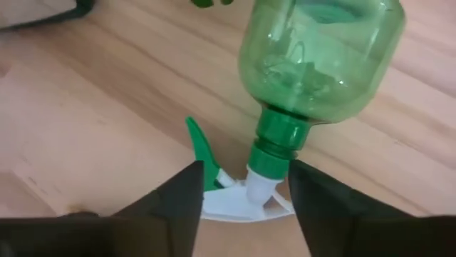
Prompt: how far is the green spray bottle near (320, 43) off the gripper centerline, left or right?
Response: right by 40 millimeters

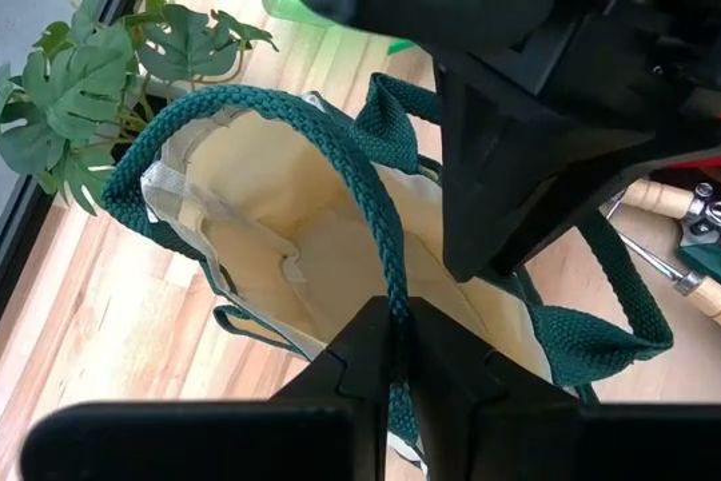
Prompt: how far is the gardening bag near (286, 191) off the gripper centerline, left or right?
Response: left by 34 millimeters

